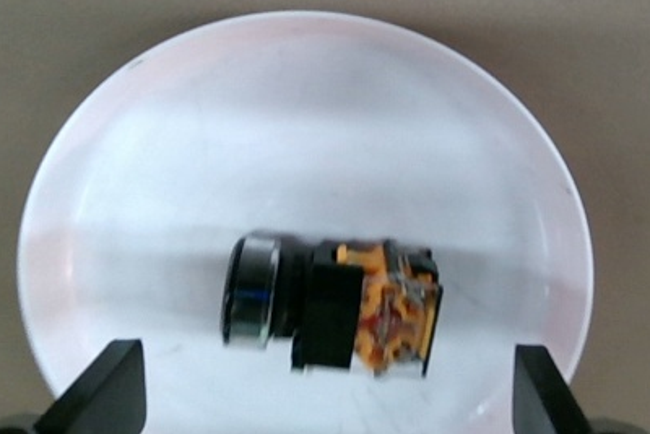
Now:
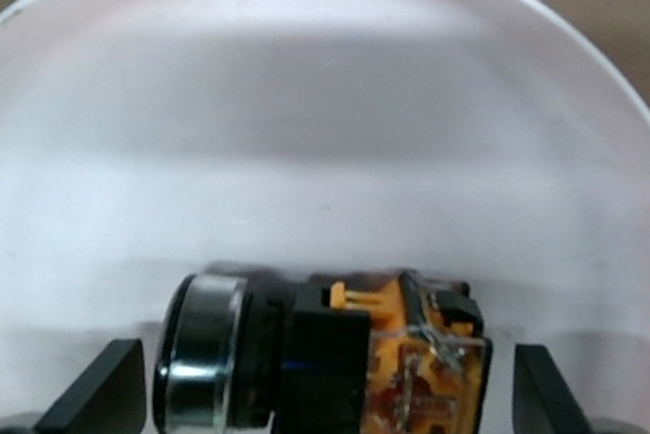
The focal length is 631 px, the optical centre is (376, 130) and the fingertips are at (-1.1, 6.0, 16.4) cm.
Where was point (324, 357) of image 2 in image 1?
[333, 295]
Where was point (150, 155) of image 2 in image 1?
[214, 153]
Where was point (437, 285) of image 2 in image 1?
[409, 250]
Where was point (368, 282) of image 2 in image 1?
[362, 245]
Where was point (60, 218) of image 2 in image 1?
[150, 194]
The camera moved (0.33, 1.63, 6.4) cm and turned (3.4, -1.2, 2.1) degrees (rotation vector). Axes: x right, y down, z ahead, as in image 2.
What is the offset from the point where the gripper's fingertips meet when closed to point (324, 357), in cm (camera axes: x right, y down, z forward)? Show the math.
Match in image 1: (333, 295)
Lens distortion: small
With the camera's turn undone = (333, 295) rotated by (-3.4, 1.2, -2.1) degrees = (352, 337)
Shift in x = 352 − 324 = 28 px
Pixels from centre = 352 − 376 = -24 px
Depth = (focal length × move right − pixels from centre × move ahead) ÷ shift = (631 × 0.33 − (-24) × 6.4) ÷ 28 = (208.23 − (-153.6)) ÷ 28 = 361.83 ÷ 28 = 12.9 cm
Right of the camera = (x − centre x) × depth ÷ focal length = (324 − 376) × 12.9 ÷ 631 = -1.1 cm
Down from the camera = (y − centre y) × depth ÷ focal length = (357 − 130) × 12.9 ÷ 631 = 4.6 cm
Offset = (right, down, depth) − fingertips = (-1.1, 4.6, 12.9) − (-1.1, 6.0, 16.4) = (0.0, -1.4, -3.5) cm
Would the fingertips close on that exact spot? maybe
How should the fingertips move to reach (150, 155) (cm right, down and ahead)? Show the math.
Match in image 1: (214, 153)
Lens distortion: small
With the camera's turn undone = (214, 153) rotated by (-3.4, 1.2, -2.1) degrees = (229, 196)
Shift in x = 229 − 150 = 79 px
Pixels from centre = 229 − 376 = -147 px
Depth = (focal length × move right − pixels from centre × move ahead) ÷ shift = (631 × 0.33 − (-147) × 6.4) ÷ 79 = (208.23 − (-940.8)) ÷ 79 = 1149.03 ÷ 79 = 14.5 cm
Right of the camera = (x − centre x) × depth ÷ focal length = (150 − 376) × 14.5 ÷ 631 = -5.2 cm
Down from the camera = (y − centre y) × depth ÷ focal length = (155 − 130) × 14.5 ÷ 631 = 0.6 cm
Offset = (right, down, depth) − fingertips = (-5.2, 0.6, 14.5) − (-1.1, 6.0, 16.4) = (-4.1, -5.4, -1.9) cm
Would the fingertips close on that exact spot? no
